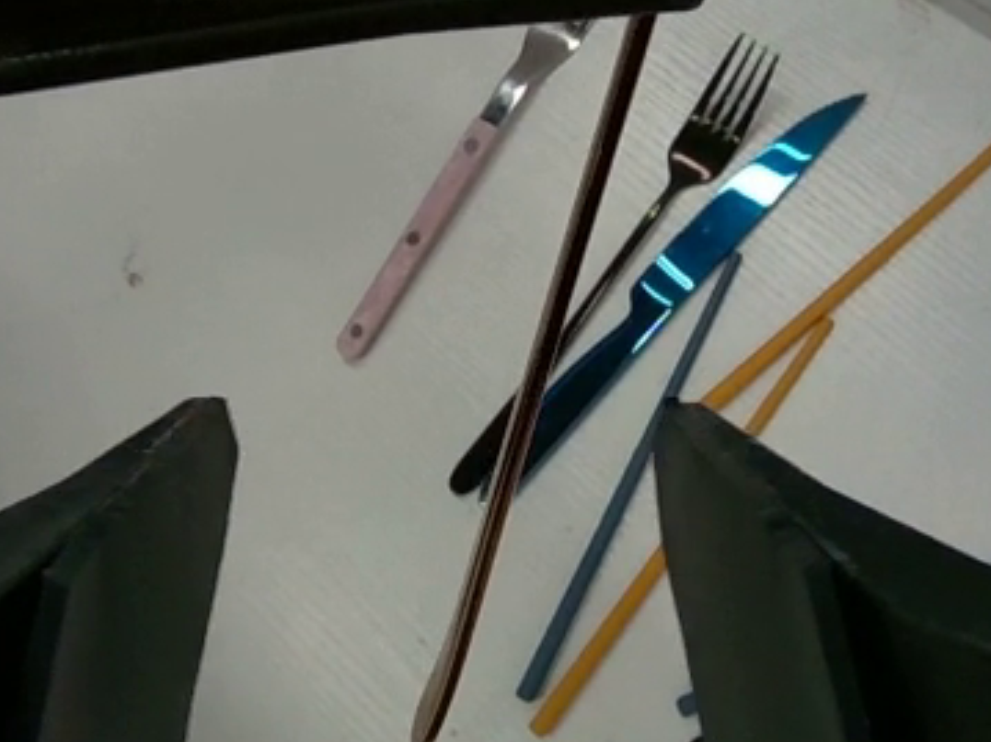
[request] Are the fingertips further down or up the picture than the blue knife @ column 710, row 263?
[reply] down
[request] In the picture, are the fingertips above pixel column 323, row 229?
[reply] no
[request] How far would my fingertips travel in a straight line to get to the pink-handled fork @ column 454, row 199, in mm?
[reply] 313 mm
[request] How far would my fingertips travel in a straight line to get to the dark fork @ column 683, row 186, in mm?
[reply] 303 mm
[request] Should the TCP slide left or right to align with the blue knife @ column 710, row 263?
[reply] right
